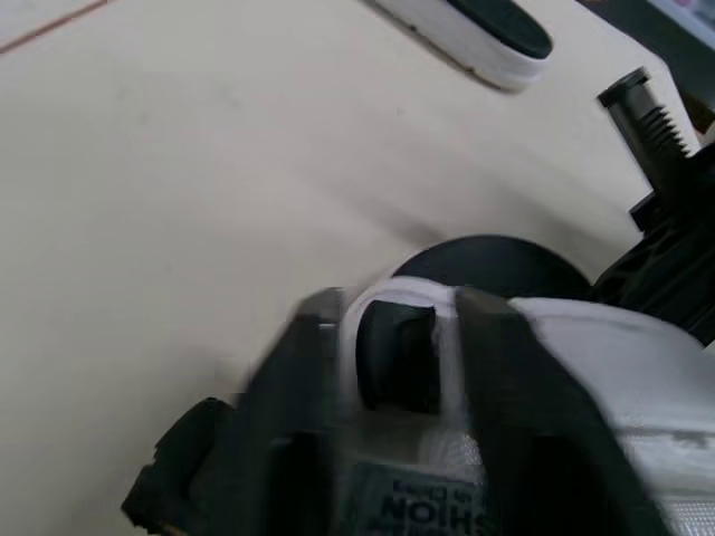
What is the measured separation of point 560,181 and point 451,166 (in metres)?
0.080

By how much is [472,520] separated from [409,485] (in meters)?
0.013

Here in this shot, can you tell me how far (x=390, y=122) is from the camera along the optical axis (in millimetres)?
215

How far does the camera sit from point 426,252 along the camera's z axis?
153 millimetres

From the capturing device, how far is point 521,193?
229mm

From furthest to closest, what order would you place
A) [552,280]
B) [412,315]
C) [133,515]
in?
[552,280]
[412,315]
[133,515]

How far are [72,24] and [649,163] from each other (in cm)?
20.5

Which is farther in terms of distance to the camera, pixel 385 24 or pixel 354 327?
pixel 385 24

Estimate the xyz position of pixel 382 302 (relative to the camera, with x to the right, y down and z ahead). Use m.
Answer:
(0.006, 0.009, 0.113)

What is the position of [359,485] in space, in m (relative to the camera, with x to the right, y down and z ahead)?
(0.000, 0.042, 0.085)

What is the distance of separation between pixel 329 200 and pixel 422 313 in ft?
0.256

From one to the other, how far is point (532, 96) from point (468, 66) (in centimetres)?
5.7

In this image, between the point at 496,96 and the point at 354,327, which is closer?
the point at 354,327

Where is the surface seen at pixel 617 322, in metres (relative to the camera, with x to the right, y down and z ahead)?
(0.062, 0.013, 0.104)

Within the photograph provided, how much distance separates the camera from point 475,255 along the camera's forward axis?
0.515ft

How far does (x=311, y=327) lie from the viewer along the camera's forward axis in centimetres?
8.0

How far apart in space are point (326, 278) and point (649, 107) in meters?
0.111

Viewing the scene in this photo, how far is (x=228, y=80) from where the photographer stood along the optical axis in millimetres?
179

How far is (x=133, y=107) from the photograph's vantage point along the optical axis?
15.2 centimetres

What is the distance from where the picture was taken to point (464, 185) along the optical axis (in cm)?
21.1

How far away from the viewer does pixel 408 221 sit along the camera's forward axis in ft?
0.596

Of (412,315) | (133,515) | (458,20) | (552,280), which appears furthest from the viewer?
(458,20)

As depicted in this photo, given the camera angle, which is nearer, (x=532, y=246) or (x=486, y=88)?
(x=532, y=246)
